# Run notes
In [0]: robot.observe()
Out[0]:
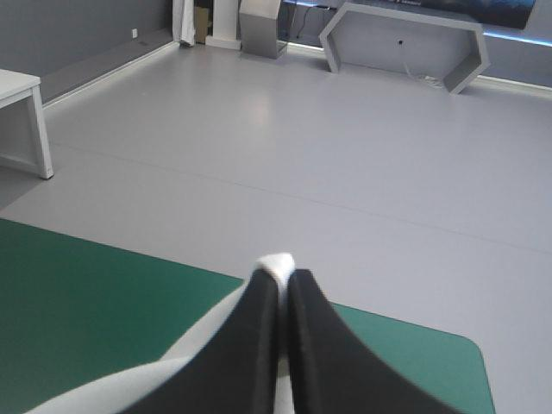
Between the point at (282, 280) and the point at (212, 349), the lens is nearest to the point at (212, 349).
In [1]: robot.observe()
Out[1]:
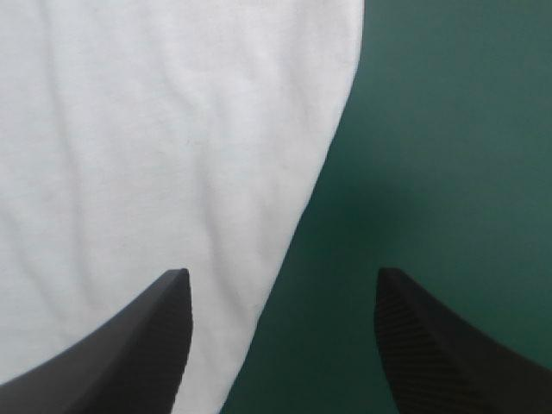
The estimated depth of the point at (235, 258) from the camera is 19 centimeters.
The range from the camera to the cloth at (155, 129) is 19 centimeters.
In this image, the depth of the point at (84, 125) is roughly 19 centimeters.
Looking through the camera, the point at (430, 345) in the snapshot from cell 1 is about 8 centimeters away.
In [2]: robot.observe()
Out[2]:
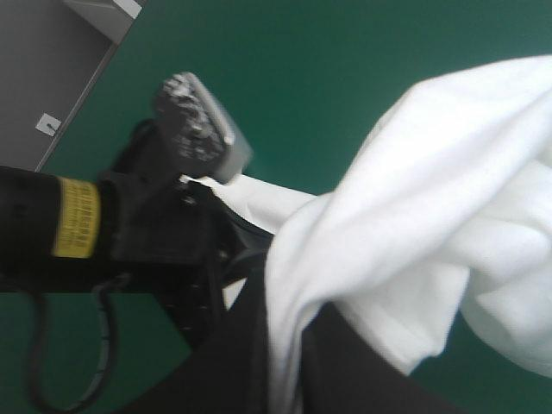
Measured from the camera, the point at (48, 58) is 175 centimeters away.
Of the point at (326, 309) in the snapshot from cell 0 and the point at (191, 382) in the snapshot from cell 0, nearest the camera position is the point at (191, 382) in the snapshot from cell 0.
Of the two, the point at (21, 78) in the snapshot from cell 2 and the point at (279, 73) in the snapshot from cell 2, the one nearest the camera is the point at (279, 73) in the snapshot from cell 2.
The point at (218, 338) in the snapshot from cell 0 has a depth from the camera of 8 centimeters.
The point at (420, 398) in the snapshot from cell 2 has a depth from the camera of 6 centimeters.
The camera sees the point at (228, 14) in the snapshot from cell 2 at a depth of 57 centimeters.
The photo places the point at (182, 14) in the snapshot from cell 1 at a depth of 18 centimeters.
